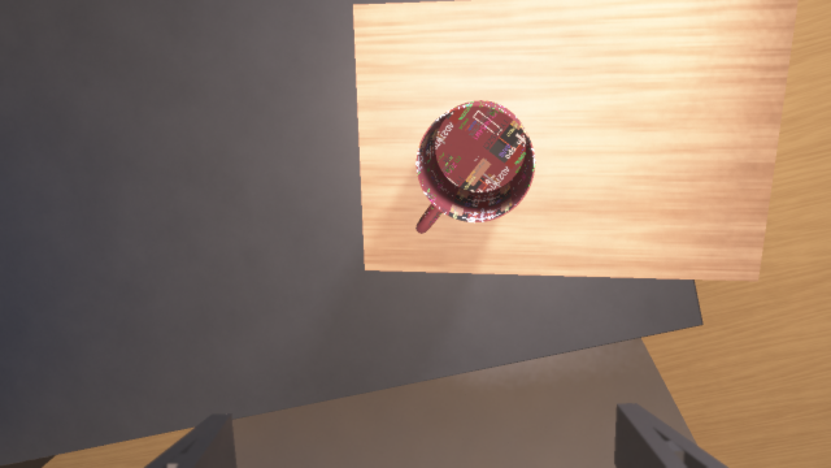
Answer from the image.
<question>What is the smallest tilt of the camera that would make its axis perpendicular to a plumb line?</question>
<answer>73 deg</answer>
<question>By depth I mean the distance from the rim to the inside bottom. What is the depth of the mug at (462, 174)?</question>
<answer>108 mm</answer>
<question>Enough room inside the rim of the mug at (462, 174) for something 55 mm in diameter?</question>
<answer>yes</answer>
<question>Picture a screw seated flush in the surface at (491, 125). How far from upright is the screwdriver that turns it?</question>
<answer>0 deg</answer>
